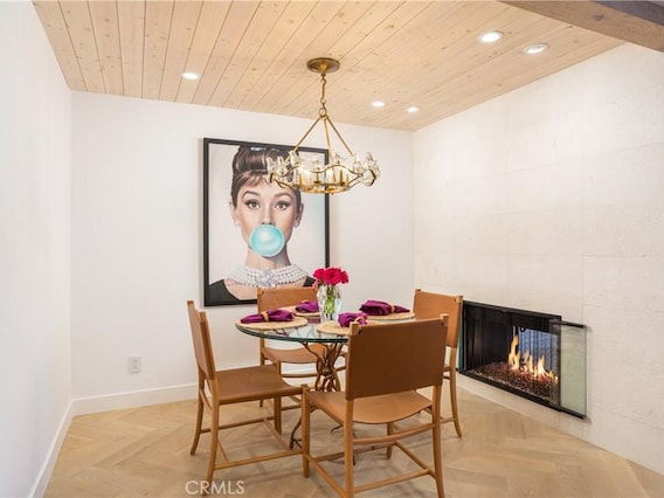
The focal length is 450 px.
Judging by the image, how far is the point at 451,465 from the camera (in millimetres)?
2549

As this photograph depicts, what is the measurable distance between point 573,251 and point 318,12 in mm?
2155

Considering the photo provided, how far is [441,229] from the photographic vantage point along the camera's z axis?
423 cm

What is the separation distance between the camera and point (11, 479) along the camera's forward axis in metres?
1.77

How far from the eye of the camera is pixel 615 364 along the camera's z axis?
2.68 metres

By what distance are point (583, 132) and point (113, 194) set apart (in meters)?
3.37

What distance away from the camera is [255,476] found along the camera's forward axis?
7.98 feet

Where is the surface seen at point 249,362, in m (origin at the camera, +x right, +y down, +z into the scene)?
(-0.71, 0.98, 3.90)

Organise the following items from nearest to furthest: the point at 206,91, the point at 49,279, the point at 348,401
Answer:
the point at 348,401
the point at 49,279
the point at 206,91

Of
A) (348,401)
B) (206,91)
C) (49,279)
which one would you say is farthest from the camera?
(206,91)

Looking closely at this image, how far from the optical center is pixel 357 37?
2526 millimetres

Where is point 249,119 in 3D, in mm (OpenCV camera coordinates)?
(-718, -1126, 3937)

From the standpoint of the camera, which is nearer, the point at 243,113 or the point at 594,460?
the point at 594,460

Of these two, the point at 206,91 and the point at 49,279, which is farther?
the point at 206,91

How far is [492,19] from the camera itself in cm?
231

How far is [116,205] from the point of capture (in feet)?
11.4

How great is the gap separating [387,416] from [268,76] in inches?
91.4

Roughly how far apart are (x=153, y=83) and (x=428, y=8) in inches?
79.5

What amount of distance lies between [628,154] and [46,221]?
3.34 meters

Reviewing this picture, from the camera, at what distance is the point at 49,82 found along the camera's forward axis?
2.62 metres

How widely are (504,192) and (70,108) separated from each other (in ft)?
11.0

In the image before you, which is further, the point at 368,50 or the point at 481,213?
the point at 481,213

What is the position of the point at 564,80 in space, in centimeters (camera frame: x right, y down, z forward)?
(156, -114, 302)
